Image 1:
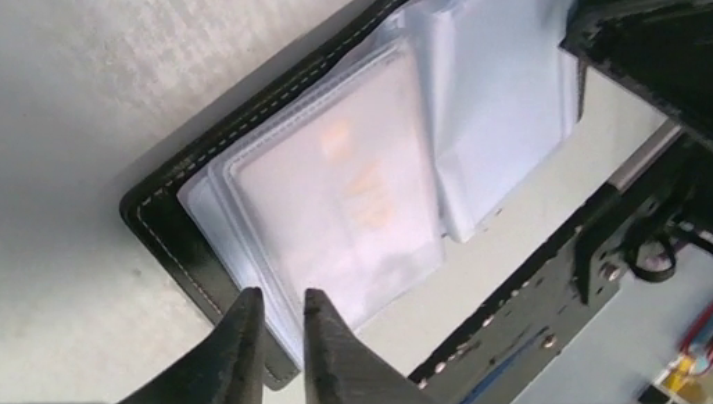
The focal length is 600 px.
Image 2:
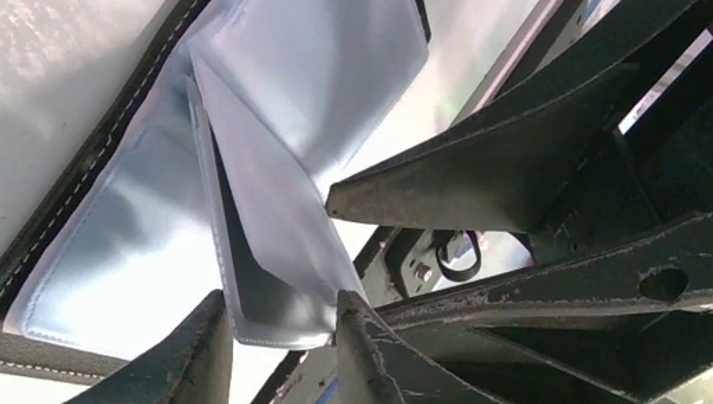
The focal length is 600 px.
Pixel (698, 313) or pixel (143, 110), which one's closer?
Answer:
Pixel (143, 110).
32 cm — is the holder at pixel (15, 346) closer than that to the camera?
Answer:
Yes.
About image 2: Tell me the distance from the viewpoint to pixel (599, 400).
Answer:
18.0 cm.
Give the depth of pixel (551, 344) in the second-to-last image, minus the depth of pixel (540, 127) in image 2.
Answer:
19.1 cm.
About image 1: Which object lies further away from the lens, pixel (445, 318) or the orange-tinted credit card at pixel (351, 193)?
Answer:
Pixel (445, 318).
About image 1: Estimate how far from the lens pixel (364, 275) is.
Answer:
18.6 cm.
